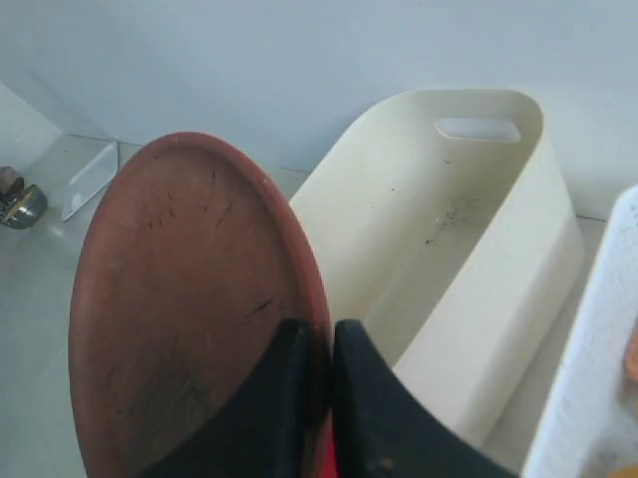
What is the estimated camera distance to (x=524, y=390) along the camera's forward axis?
349 mm

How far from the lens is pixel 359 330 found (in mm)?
110

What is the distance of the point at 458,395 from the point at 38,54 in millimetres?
1034

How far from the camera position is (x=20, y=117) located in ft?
4.317

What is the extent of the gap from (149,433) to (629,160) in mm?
328

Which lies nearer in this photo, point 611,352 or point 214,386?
point 214,386

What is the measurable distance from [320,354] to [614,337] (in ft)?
0.893

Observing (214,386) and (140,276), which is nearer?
(214,386)

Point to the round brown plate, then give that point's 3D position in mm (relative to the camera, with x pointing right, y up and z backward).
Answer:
(179, 319), at (-44, -32, -157)

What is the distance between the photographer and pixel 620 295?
11.88 inches

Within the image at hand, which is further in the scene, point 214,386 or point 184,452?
point 214,386

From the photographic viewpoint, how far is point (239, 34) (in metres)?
0.499

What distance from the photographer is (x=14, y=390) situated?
78.5cm

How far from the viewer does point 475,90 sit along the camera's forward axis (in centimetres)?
35.7

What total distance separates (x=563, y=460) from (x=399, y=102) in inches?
11.08

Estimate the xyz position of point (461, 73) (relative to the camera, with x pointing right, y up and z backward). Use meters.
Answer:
(0.104, 0.105, -0.356)

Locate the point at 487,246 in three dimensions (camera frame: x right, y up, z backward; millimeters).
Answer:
(96, -15, -276)

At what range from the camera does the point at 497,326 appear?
0.306 meters
